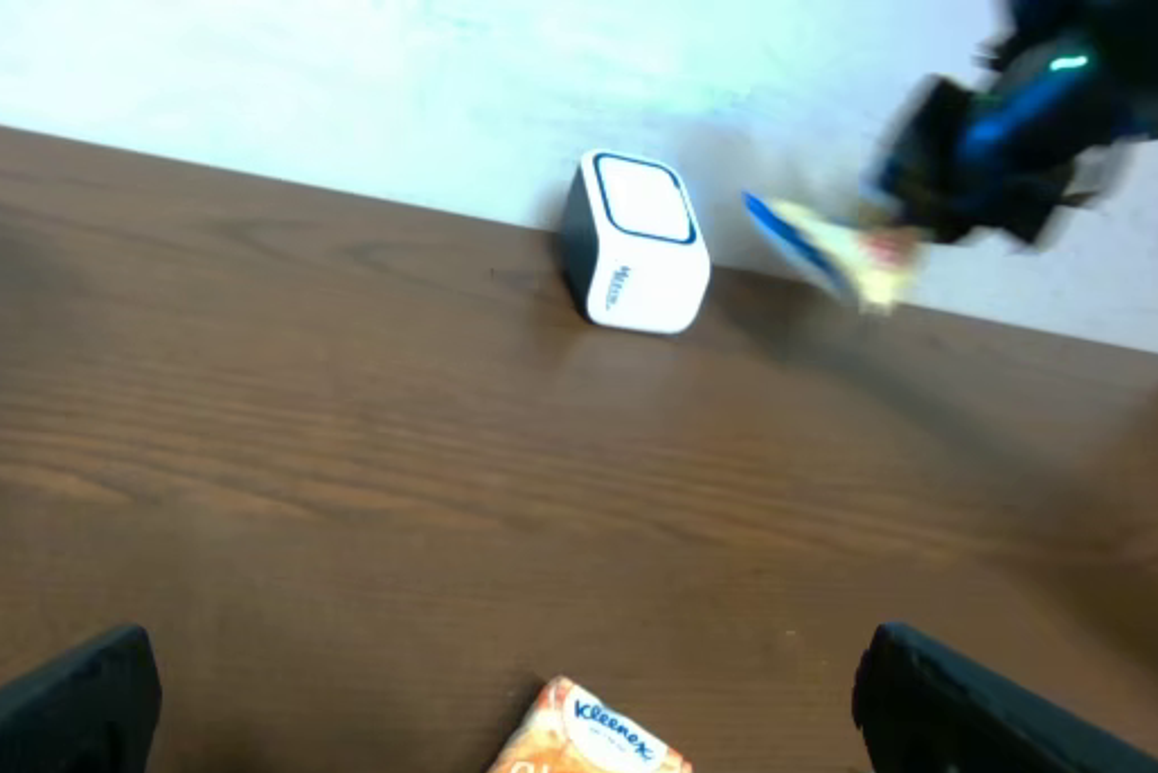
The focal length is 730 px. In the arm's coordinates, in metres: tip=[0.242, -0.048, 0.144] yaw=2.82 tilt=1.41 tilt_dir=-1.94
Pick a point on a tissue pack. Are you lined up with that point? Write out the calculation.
Tissue pack: pixel (600, 756)
Spot straight below the gripper: below the picture
Offset right in the picture ≈ 0.070 m
Offset up in the picture ≈ 0.064 m
Picture right, in the arm's axes = (cos(yaw), sin(yaw)) = (cos(2.82), sin(2.82)) = (-0.949, 0.316)
Picture up, in the arm's axes = (-sin(yaw), cos(yaw)) = (-0.316, -0.949)
Move = offset right × picture right + offset up × picture up = 0.070 × (-0.949, 0.316) + 0.064 × (-0.316, -0.949) = (-0.087, -0.039) m
New position = tip + move = (0.242, -0.048) + (-0.087, -0.039) = (0.155, -0.087) m
Length of the move = √((-0.087)² + (-0.039)²) = 0.095 m
Lined up (within 0.02 m)? 0.095 ≥ 0.02, so no
